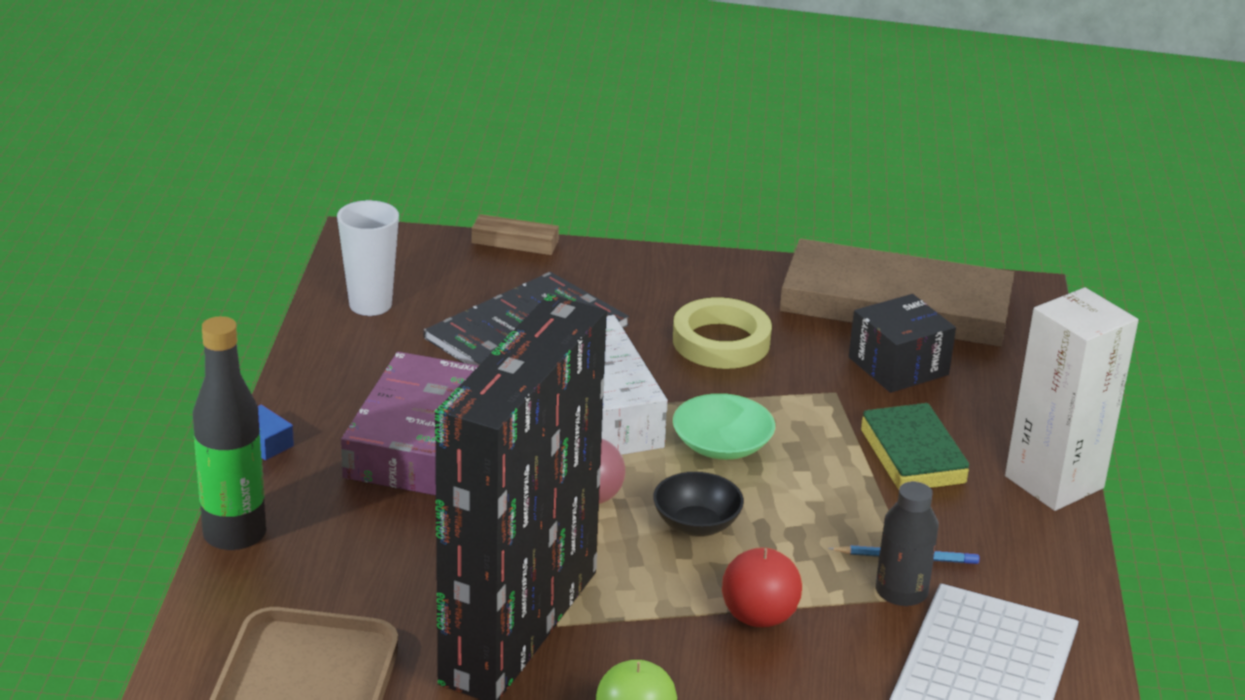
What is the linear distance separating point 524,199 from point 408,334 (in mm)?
1749

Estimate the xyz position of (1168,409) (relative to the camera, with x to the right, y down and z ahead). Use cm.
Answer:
(91.3, 10.0, 350.7)

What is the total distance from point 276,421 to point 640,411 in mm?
366

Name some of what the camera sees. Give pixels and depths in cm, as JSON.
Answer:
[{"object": "bottle", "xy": [907, 546], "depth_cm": 190.5}, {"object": "box", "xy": [902, 342], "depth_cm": 221.3}]

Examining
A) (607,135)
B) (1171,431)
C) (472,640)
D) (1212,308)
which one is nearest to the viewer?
(472,640)

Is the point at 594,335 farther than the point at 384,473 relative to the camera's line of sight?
No

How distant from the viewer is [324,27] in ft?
15.28

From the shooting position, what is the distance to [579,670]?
1852mm

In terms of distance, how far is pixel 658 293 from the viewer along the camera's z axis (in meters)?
2.40

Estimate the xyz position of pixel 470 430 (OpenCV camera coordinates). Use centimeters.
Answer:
(-12.1, 6.4, 166.3)

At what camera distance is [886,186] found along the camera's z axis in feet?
13.57

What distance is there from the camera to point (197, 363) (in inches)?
138.11

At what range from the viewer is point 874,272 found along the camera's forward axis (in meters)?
2.39

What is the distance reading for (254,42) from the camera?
458.0cm

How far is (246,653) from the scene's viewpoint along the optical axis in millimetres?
1848

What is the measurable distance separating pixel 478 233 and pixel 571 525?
681mm

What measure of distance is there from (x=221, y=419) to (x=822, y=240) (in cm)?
219.1

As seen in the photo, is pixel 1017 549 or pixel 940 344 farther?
pixel 940 344
